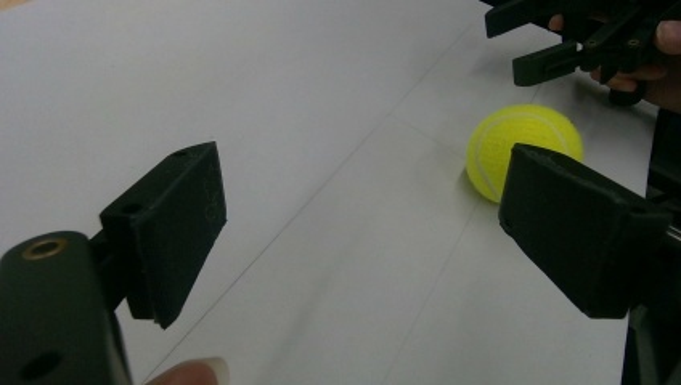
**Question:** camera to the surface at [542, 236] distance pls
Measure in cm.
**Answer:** 8.6 centimeters

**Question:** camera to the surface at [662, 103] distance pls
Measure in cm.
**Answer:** 30.3 centimeters

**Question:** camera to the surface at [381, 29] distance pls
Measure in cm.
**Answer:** 34.9 centimeters

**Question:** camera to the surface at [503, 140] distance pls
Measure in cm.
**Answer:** 20.7 centimeters

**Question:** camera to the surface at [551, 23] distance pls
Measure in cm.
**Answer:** 30.2 centimeters

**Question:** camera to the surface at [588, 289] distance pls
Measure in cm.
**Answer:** 7.4 centimeters

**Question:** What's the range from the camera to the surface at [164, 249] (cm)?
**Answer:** 7.1 centimeters

